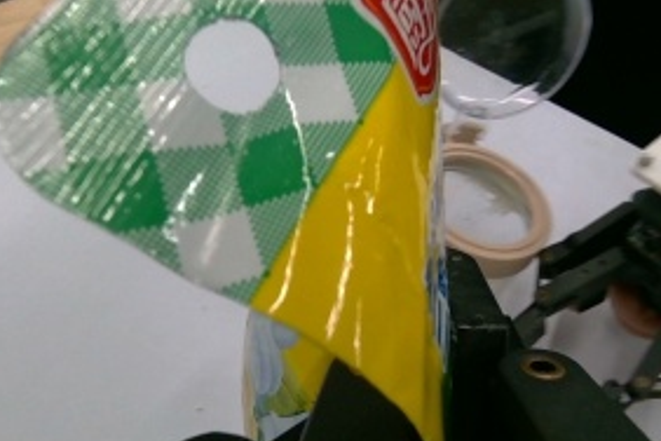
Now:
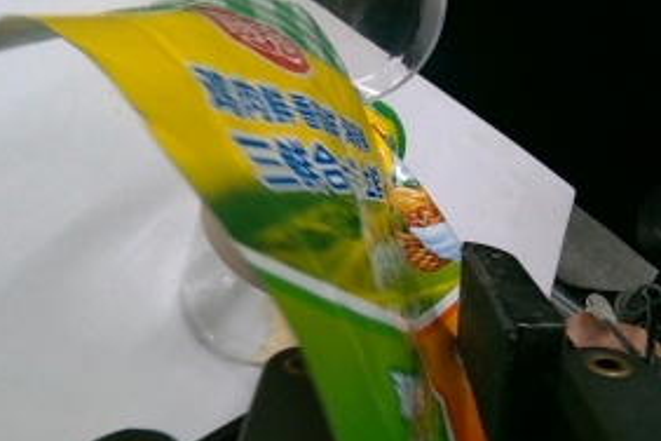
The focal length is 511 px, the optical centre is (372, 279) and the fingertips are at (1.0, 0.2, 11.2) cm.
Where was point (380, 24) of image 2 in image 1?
[522, 67]
